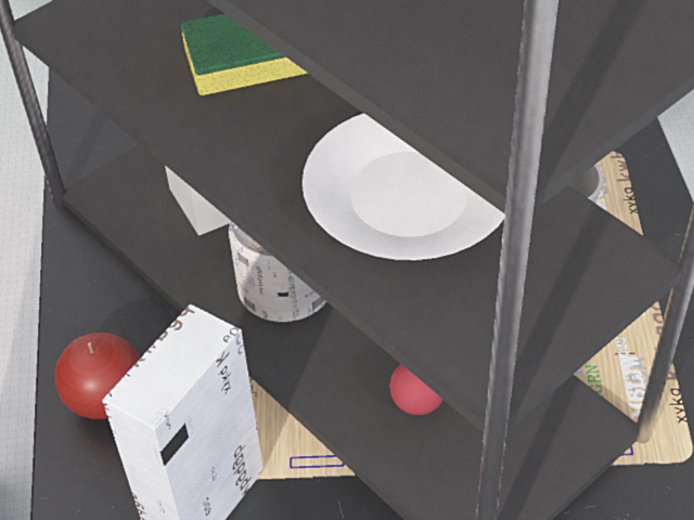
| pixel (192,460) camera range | 82 centimetres |
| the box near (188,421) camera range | 79 centimetres |
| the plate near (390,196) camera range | 83 centimetres |
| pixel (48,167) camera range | 108 centimetres |
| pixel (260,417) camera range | 97 centimetres |
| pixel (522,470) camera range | 92 centimetres |
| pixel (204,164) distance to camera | 87 centimetres |
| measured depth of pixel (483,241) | 81 centimetres |
